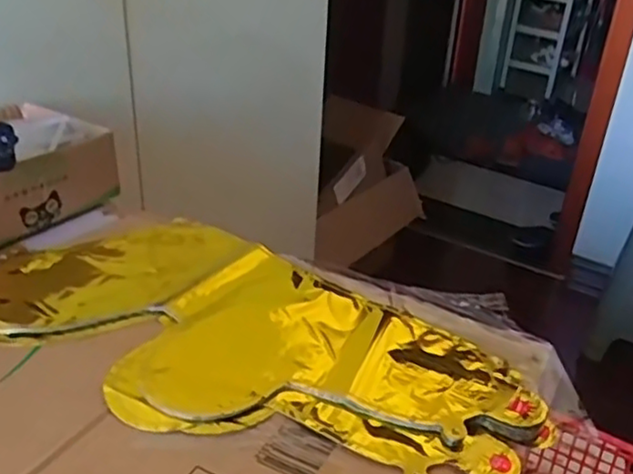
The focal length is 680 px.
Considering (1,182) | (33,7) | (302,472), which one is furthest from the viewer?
(33,7)

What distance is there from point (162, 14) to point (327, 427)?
100.7cm

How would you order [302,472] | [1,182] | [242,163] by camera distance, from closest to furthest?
[302,472] < [1,182] < [242,163]

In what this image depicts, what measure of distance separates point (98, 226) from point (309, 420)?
0.33 metres

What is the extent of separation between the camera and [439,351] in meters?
0.52

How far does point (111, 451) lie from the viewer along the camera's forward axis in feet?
1.42

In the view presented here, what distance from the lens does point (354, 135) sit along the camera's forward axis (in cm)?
199.4

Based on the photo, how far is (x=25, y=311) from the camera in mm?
561

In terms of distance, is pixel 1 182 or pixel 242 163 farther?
pixel 242 163

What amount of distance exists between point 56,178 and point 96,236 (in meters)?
0.07

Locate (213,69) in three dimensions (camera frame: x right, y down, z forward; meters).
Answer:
(-0.193, -0.323, 1.372)

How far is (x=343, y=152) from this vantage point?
2.00 metres

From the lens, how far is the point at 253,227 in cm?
166.0

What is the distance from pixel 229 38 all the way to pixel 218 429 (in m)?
1.00

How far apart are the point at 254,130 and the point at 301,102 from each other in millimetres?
131

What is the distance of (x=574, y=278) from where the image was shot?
2.47 m

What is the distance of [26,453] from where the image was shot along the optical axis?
0.43m

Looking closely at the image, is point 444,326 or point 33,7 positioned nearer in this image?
point 444,326

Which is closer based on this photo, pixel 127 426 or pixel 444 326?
pixel 127 426

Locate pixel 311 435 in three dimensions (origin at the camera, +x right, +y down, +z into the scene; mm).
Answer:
(-2, 133, 451)

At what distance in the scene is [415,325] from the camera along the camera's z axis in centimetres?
55.6

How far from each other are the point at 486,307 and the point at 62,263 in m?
0.39

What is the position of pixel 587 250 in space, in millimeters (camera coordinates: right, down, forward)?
(1011, 50, 2427)
